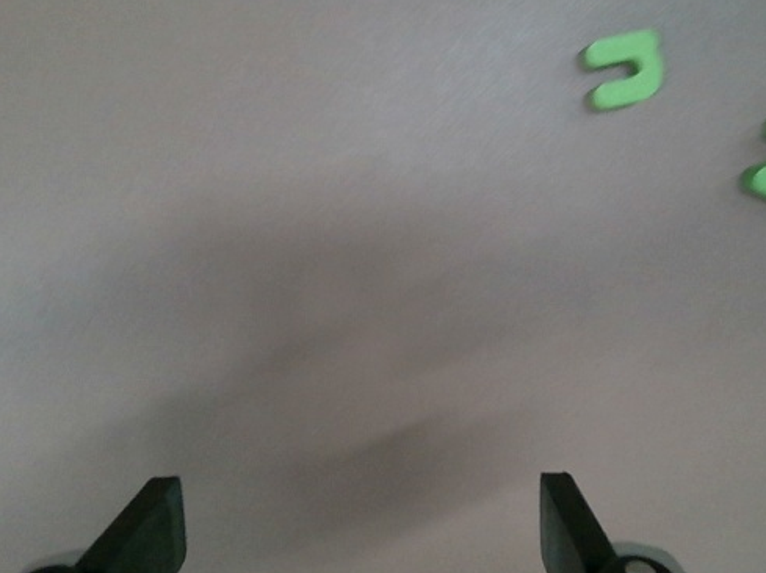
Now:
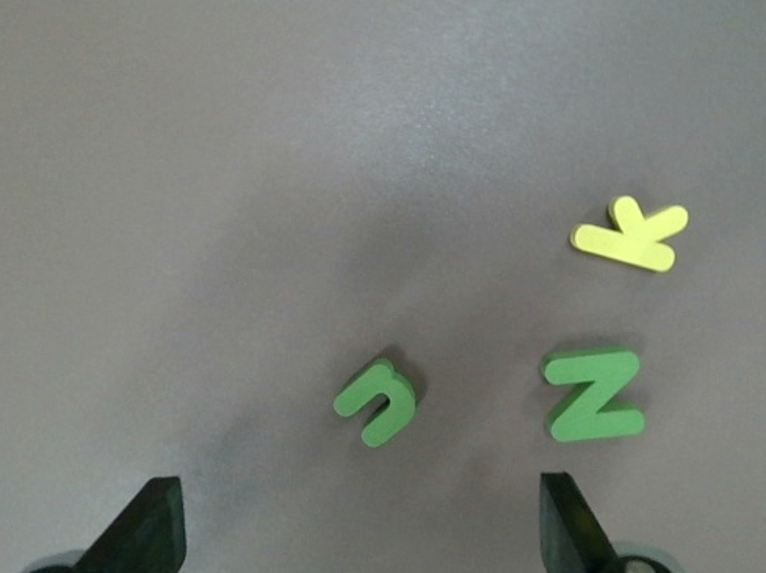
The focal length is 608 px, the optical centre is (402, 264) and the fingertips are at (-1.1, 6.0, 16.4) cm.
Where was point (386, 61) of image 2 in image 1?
out of view
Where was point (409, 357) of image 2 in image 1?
[672, 45]
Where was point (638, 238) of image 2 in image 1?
out of view
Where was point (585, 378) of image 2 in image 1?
out of view
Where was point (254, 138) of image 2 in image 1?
out of view
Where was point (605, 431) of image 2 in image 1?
out of view
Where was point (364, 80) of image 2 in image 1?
out of view
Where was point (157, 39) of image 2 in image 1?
out of view
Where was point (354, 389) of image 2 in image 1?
[615, 42]
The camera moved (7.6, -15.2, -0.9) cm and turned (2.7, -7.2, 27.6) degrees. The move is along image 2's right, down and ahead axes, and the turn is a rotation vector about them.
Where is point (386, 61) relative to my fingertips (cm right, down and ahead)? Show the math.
Match in image 1: out of view, so can't triangulate
Depth ~ 20.1 cm
Right of the camera = (x - centre x) * depth / focal length = (386 - 402) * 20.1 / 608 = -0.5 cm
Down from the camera = (y - centre y) * depth / focal length = (61 - 264) * 20.1 / 608 = -6.7 cm
Offset = (right, down, depth) - fingertips = (-0.5, -6.7, 20.1) - (-1.1, 6.0, 16.4) = (0.6, -12.7, 3.7) cm
Between the fingers? no
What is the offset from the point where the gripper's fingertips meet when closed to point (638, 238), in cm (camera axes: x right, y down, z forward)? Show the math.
Match in image 1: out of view, so can't triangulate
Depth ~ 19.8 cm
Right of the camera = (x - centre x) * depth / focal length = (638 - 402) * 19.8 / 608 = 7.7 cm
Down from the camera = (y - centre y) * depth / focal length = (238 - 264) * 19.8 / 608 = -0.8 cm
Offset = (right, down, depth) - fingertips = (7.7, -0.8, 19.8) - (-1.1, 6.0, 16.4) = (8.8, -6.8, 3.4) cm
Between the fingers? no
